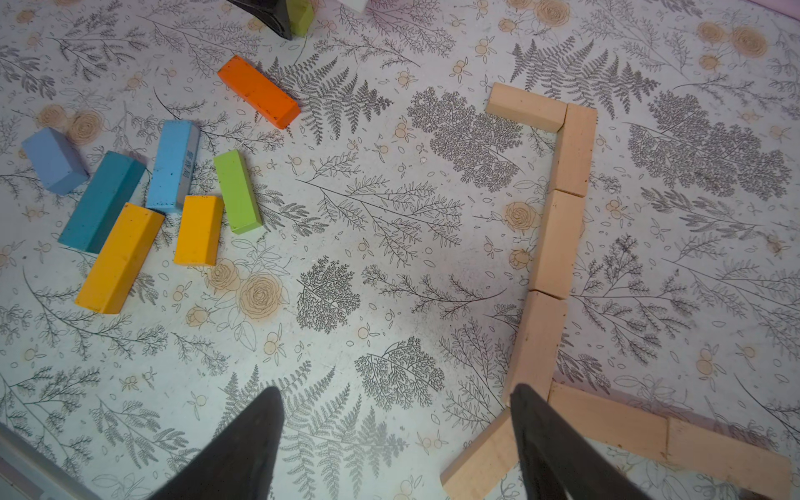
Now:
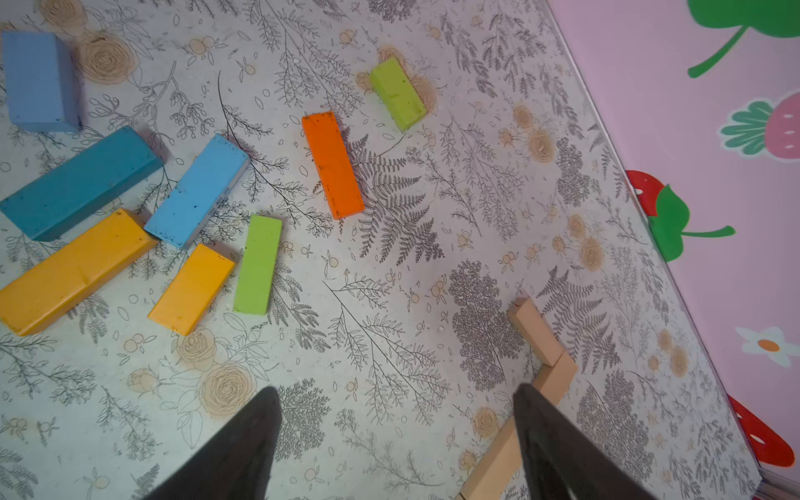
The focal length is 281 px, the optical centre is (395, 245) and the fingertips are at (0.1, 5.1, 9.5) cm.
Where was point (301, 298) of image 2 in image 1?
[284, 200]
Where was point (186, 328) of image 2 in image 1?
[203, 257]
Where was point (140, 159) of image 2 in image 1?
[124, 165]
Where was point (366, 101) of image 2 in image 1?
[264, 36]
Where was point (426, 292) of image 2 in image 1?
[392, 138]
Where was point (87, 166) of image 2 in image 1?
[96, 188]
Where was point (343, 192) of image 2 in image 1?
[273, 102]
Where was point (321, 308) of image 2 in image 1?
[305, 200]
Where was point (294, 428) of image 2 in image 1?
[329, 301]
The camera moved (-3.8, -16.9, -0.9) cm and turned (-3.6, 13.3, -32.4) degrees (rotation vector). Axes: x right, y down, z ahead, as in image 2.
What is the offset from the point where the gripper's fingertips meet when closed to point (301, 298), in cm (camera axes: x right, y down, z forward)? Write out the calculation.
In image 1: (284, 200)
Lens distortion: small
Without the rotation = (284, 200) rotated by (3.6, -13.3, 32.4) degrees = (255, 97)
Disparity in y = 97 − 298 = -201 px
Pixels from centre = 97 − 245 = -148 px
Depth = (focal length × move down − pixels from centre × move ahead) ÷ disparity = (281 × (-16.9) − (-148) × (-0.9)) ÷ (-201) = (-4748.9 − 133.2) ÷ (-201) = -4882.1 ÷ (-201) = 24.3 cm
Right of the camera ≈ -8.1 cm
Down from the camera ≈ 4.3 cm
From the fingertips = (right, down, depth) − fingertips = (-8.1, 4.3, 24.3) − (0.1, 5.1, 9.5) = (-8.2, -0.8, 14.8) cm
Is that point where the fingertips would close? no
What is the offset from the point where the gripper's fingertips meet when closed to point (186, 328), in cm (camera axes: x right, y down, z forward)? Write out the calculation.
In image 1: (203, 257)
Lens distortion: small
Without the rotation = (203, 257) rotated by (3.6, -13.3, 32.4) degrees = (124, 91)
Disparity in y = 91 − 328 = -237 px
Pixels from centre = 91 − 245 = -154 px
Depth = (focal length × move down − pixels from centre × move ahead) ÷ disparity = (281 × (-16.9) − (-154) × (-0.9)) ÷ (-237) = (-4748.9 − 138.6) ÷ (-237) = -4887.5 ÷ (-237) = 20.6 cm
Right of the camera ≈ -15.3 cm
Down from the camera ≈ 5.7 cm
From the fingertips = (right, down, depth) − fingertips = (-15.3, 5.7, 20.6) − (0.1, 5.1, 9.5) = (-15.4, 0.6, 11.1) cm
Is that point where the fingertips would close? no
